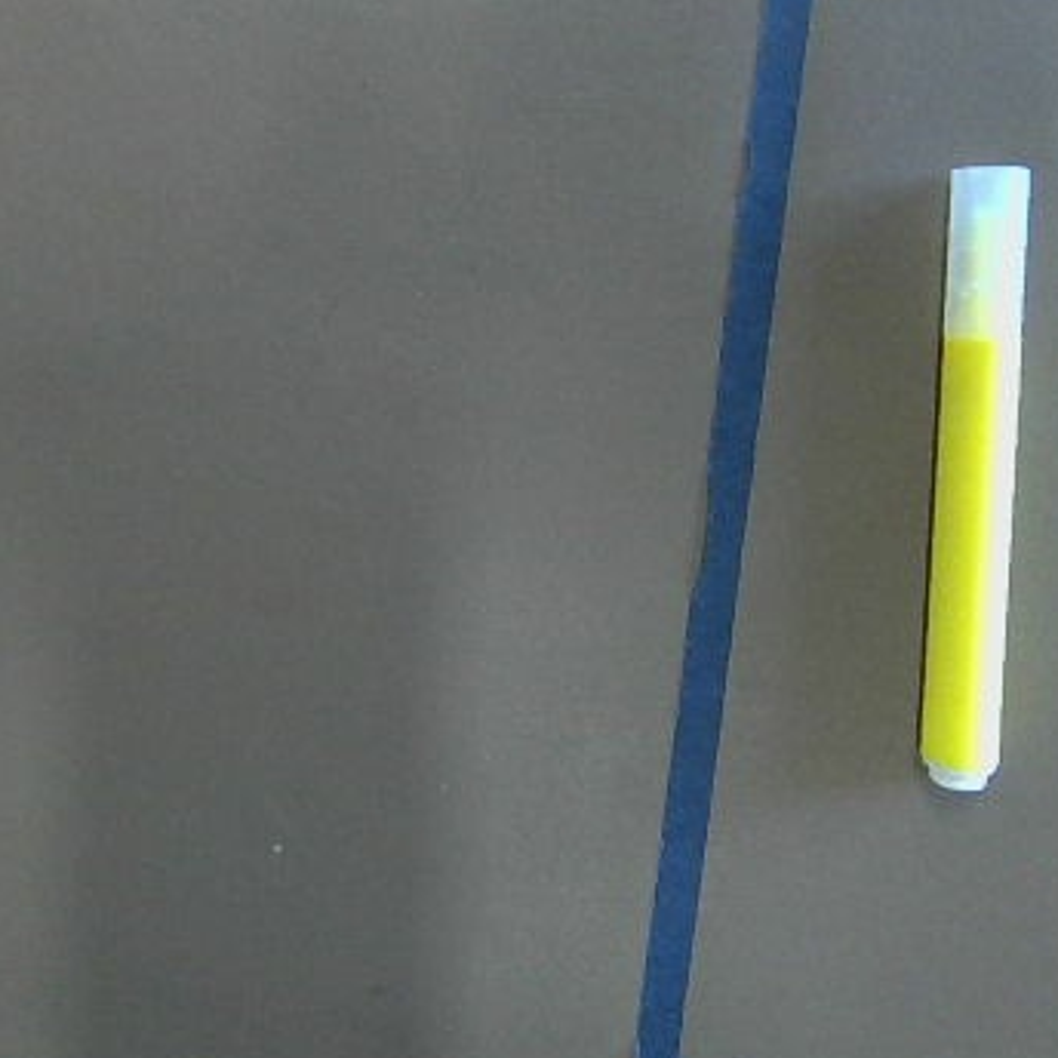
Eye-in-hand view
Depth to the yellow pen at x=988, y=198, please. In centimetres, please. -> It's about 29.4 centimetres away.
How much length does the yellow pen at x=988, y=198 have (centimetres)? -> It's 13.2 centimetres long.
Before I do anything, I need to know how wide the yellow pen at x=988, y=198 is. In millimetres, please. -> Probably around 16 millimetres.
